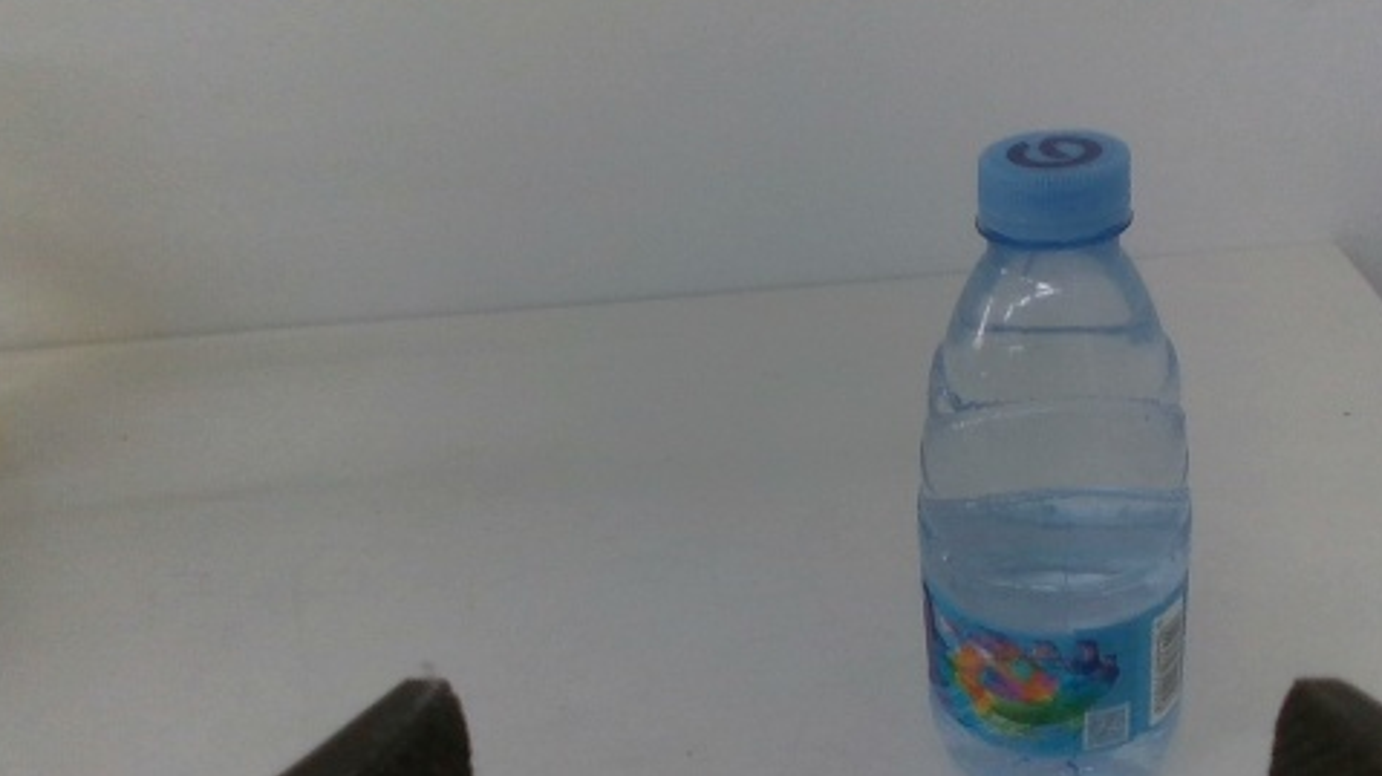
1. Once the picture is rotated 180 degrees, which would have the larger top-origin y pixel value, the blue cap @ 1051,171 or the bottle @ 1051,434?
the blue cap
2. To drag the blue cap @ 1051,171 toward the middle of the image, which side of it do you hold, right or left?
left
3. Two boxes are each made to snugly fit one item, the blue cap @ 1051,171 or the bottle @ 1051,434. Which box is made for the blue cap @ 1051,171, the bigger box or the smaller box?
the smaller box
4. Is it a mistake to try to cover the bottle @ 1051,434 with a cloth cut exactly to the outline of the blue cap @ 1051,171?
yes
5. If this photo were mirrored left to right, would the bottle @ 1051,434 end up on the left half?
yes
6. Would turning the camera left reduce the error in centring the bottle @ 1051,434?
no
